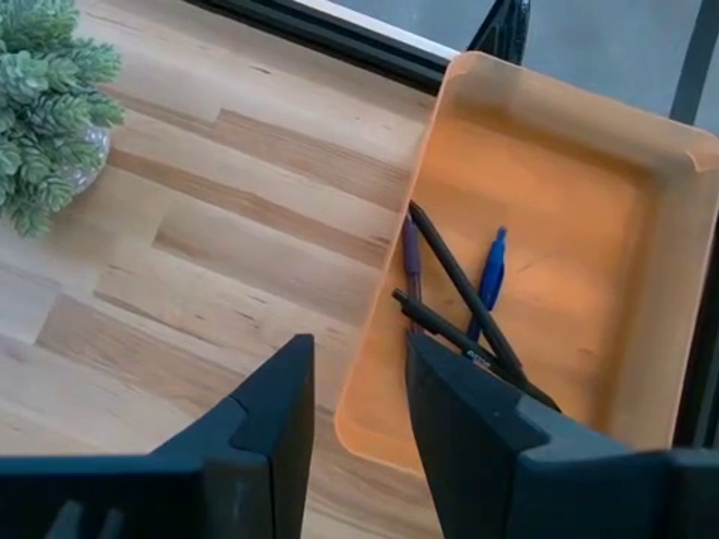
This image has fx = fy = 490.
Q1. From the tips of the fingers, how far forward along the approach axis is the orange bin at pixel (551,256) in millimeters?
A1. 241 millimeters.

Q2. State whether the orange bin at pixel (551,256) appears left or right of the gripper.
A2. Right.

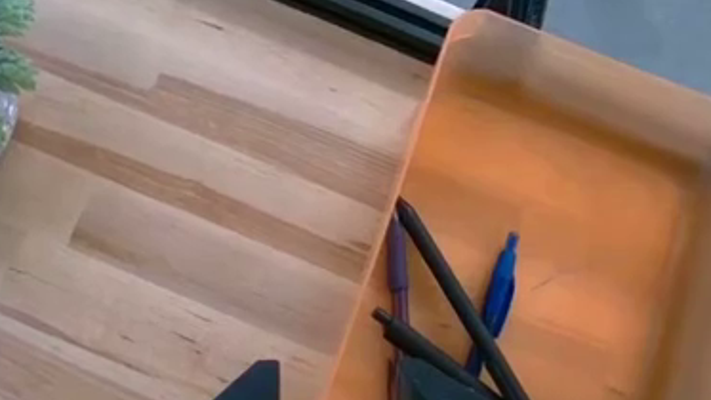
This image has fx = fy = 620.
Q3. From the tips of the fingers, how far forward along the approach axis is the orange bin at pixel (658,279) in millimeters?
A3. 243 millimeters.

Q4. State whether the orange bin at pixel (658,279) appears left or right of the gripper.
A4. Right.

